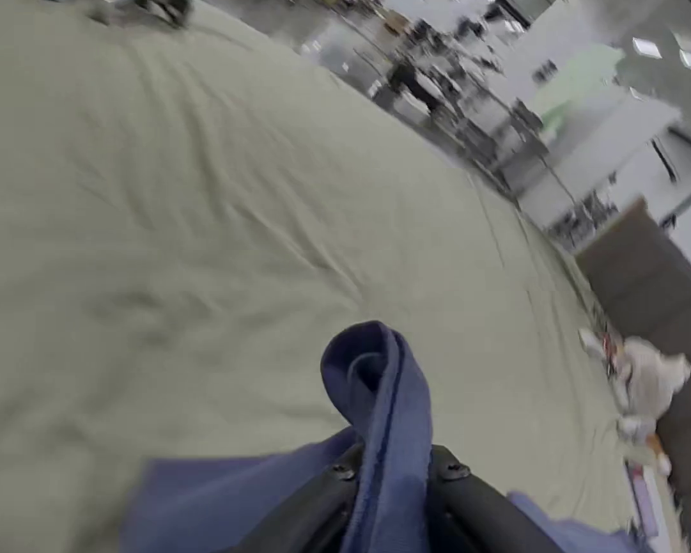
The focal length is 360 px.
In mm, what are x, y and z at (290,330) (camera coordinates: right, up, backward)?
(-47, -45, -302)

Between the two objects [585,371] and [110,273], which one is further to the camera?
[585,371]

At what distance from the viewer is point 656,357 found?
0.613 m

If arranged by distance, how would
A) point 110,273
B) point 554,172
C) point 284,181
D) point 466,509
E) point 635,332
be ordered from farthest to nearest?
1. point 554,172
2. point 635,332
3. point 284,181
4. point 110,273
5. point 466,509

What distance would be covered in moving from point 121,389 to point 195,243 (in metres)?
0.148

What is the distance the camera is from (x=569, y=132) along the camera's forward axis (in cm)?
312.3

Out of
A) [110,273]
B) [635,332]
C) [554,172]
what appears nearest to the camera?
[110,273]

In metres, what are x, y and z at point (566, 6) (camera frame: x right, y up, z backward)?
(3.257, 4.395, -3.937)

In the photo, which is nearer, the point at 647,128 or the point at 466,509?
the point at 466,509

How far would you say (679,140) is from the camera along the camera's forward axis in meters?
5.635

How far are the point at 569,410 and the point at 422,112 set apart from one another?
331.2 centimetres

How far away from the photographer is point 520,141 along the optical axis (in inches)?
149.56

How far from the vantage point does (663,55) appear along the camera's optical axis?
4107 mm

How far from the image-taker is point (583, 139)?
2.824m

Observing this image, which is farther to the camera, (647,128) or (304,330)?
(647,128)

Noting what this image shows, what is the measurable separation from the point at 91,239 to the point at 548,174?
3.745 metres

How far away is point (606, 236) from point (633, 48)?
6.577 meters

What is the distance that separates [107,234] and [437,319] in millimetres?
369

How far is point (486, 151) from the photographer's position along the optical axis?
176.06 inches

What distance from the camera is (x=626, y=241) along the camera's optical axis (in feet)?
3.315

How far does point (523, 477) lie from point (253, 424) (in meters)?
0.298

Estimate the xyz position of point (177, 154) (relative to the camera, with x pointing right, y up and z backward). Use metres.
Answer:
(-0.189, 0.134, -0.366)

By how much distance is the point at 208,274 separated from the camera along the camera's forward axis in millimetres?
292
